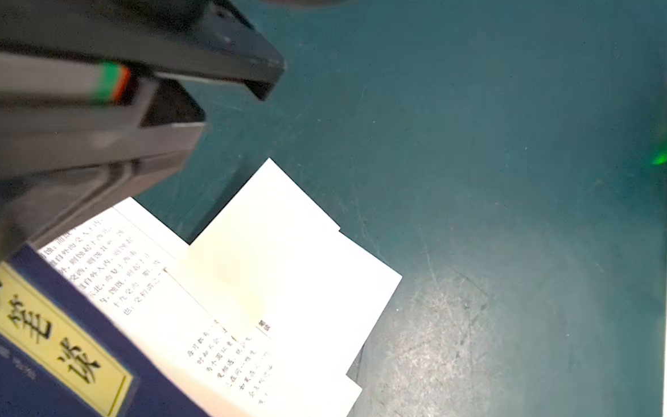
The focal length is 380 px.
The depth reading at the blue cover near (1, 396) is 13.2 cm.
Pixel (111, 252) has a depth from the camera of 18.8 cm.
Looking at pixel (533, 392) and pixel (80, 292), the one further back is pixel (533, 392).
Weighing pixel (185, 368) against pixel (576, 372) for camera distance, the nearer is pixel (185, 368).
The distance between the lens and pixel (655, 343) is 24.9 cm.
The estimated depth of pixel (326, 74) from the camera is 25.2 cm.
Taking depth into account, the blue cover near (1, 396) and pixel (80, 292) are 7.0 cm apart.
